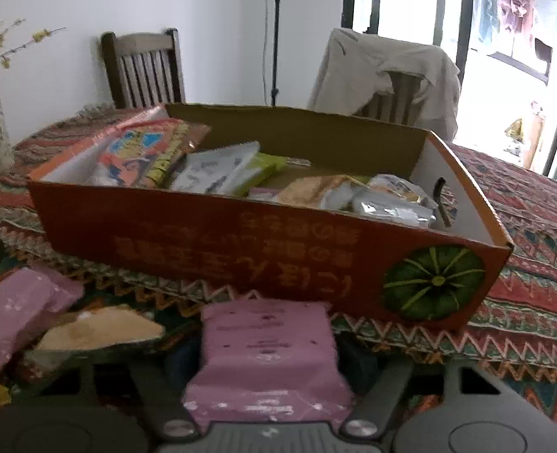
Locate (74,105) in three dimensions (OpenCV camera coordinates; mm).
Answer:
(-544, -348, 666)

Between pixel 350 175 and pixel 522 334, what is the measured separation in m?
0.249

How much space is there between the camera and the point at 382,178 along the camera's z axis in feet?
0.851

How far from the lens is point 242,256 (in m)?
0.168

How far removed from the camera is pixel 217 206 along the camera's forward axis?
0.497 ft

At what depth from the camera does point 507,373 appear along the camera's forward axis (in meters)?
0.140

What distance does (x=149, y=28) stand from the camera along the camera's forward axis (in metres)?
0.876

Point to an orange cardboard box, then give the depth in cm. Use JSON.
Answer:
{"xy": [270, 250], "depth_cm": 16.2}

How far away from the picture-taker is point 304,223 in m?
0.147

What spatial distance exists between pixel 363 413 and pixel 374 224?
0.095m

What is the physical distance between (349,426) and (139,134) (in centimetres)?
28.7

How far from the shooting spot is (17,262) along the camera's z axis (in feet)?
0.659

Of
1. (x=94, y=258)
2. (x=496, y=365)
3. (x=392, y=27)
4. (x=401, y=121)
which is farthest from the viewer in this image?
(x=392, y=27)

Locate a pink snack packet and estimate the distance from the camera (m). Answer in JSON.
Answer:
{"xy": [270, 363], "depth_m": 0.098}

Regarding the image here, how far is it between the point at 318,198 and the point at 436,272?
3.51 inches

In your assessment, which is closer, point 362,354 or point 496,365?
point 362,354

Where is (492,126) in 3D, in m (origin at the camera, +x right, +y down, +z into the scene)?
(2.449, -1.228, 2.831)

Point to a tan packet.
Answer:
[103,330]

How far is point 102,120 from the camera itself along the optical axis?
0.592 metres

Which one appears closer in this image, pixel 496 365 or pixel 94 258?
pixel 496 365
